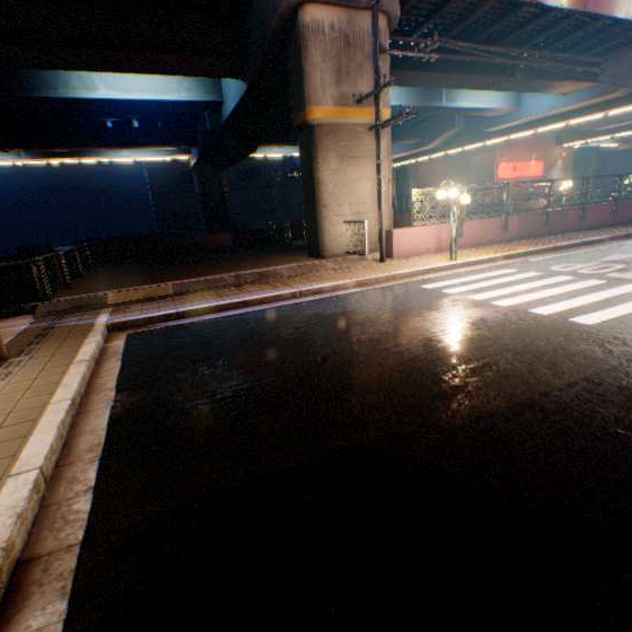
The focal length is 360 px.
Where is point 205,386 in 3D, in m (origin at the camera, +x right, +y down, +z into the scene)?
(-1.46, 0.94, 4.77)

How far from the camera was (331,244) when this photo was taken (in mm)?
13214

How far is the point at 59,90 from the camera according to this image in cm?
1646

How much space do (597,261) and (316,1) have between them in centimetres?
1140

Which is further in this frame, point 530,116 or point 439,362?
point 530,116

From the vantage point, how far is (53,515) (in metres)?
2.77

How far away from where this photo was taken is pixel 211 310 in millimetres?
8386

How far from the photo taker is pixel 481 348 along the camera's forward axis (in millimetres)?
5248

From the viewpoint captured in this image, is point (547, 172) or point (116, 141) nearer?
point (116, 141)

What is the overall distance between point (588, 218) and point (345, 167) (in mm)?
11791

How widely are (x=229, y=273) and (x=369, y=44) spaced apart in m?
8.92

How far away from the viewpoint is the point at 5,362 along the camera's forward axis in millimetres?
5706

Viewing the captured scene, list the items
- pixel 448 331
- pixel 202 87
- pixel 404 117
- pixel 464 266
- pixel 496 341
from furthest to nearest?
1. pixel 202 87
2. pixel 464 266
3. pixel 404 117
4. pixel 448 331
5. pixel 496 341

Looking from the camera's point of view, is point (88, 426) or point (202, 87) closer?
point (88, 426)

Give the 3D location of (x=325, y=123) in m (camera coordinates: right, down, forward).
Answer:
(0.32, -6.43, 12.14)

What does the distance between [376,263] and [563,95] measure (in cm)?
2323

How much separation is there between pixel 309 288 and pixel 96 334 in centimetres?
483

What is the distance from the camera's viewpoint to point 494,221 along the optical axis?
1418 centimetres

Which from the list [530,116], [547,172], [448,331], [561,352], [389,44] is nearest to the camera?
[561,352]

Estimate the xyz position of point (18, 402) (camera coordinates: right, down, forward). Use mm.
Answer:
(-3575, 1040, 4290)

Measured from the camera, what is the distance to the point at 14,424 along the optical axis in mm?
3780

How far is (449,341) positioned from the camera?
5.60m

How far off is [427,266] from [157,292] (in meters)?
7.77
